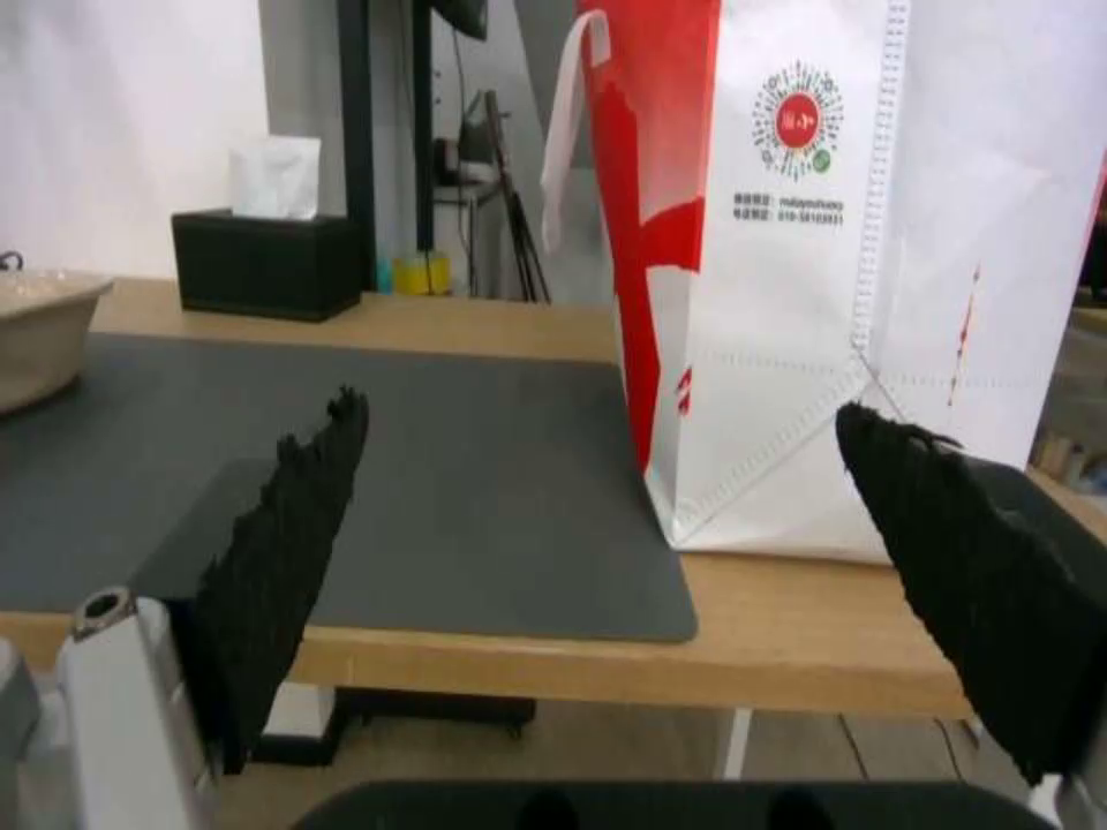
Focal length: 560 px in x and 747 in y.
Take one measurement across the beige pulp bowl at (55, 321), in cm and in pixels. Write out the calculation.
True span ≈ 11.2 cm
Edges: (55, 271), (55, 393)
Span in pixels = 393 − 271 = 122 px
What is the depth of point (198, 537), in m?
0.080
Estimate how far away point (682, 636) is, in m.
0.307
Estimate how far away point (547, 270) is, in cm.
313.7
